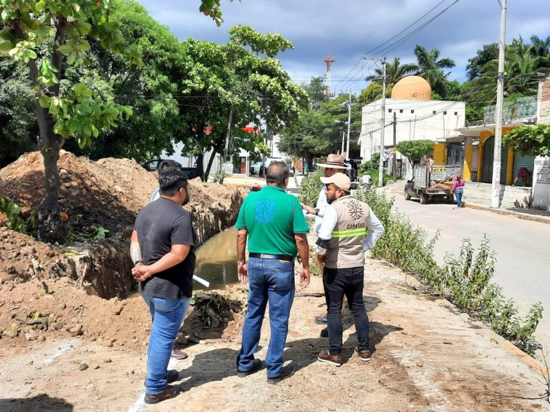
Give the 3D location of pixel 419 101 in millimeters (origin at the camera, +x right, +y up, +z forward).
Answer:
(13886, 10038, 45937)

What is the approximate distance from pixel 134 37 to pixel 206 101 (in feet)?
17.9

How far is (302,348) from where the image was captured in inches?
184

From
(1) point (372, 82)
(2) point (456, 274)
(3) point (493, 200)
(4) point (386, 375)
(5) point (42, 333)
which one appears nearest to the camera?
(4) point (386, 375)

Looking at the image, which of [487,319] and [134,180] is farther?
[134,180]

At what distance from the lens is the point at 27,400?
353cm

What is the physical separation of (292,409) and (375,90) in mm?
57705

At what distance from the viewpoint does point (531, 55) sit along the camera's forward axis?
43628 millimetres

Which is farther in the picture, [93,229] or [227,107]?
[227,107]

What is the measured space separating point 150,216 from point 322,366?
1.97 metres

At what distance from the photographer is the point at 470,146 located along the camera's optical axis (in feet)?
104

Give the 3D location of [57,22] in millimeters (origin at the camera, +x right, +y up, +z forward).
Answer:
(-2864, 2428, 6490)

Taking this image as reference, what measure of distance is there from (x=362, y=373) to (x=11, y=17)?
16.4 ft

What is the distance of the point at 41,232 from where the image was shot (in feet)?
24.0

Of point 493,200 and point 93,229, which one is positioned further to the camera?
point 493,200

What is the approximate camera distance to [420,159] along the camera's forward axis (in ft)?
131

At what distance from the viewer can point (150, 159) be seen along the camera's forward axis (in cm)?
2737

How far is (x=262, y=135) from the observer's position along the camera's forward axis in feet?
111

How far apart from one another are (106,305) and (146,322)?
0.51 meters

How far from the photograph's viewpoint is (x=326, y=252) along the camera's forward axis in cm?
431

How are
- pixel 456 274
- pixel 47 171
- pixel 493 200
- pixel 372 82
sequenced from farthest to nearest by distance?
1. pixel 372 82
2. pixel 493 200
3. pixel 47 171
4. pixel 456 274

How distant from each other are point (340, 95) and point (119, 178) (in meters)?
64.1

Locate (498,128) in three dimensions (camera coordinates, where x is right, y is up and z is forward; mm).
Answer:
(9796, 3416, 20787)
